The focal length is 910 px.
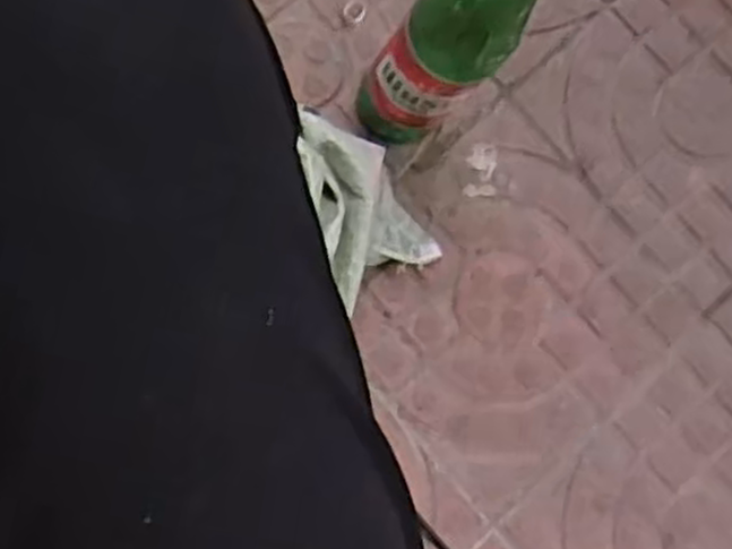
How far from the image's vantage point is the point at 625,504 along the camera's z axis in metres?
0.718

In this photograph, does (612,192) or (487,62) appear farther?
(612,192)

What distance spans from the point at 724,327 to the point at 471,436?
22.8 centimetres

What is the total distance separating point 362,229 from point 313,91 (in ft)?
0.417

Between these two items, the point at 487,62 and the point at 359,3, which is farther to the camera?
the point at 359,3

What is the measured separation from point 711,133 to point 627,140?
0.068 meters

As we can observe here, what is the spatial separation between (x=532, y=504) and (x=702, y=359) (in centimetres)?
18.5

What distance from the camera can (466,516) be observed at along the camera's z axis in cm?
69.3

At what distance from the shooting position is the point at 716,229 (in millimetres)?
777

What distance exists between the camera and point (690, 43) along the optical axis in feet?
2.619

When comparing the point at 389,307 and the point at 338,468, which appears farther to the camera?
the point at 389,307

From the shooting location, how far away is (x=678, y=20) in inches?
31.48

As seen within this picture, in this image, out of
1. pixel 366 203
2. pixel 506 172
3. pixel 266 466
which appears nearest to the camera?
pixel 266 466

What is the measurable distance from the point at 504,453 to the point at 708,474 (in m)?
0.165

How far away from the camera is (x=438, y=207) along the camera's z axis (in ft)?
2.416

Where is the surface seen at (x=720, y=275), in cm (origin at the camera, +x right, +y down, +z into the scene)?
(28.0, 0.2, 77.1)

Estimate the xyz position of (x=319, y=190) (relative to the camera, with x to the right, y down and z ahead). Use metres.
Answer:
(-0.035, -0.061, 0.670)

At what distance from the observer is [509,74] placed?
2.532 ft

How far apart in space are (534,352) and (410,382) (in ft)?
0.334

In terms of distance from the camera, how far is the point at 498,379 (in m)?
0.719

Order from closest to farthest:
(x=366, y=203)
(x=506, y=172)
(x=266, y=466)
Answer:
(x=266, y=466)
(x=366, y=203)
(x=506, y=172)

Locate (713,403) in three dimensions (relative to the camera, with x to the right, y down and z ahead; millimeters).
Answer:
(271, 103, 754)

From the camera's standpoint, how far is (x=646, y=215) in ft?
2.545
